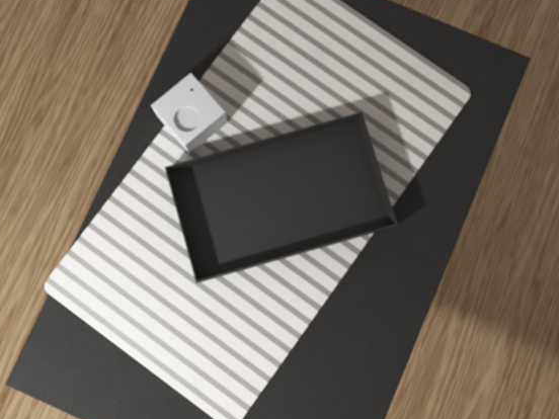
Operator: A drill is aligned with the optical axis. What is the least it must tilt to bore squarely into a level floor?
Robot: Roughly 8 degrees.
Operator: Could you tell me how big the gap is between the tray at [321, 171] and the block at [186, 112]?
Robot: Roughly 2 centimetres.
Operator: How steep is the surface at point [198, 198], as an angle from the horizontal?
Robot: Roughly 0 degrees.
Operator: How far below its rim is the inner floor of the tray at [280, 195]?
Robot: Roughly 3 centimetres.
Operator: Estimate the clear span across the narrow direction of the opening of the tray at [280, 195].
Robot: Roughly 18 centimetres.
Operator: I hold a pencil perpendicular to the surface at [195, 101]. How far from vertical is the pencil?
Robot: Roughly 1 degree.
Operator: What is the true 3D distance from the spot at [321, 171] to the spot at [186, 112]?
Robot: Roughly 23 centimetres.
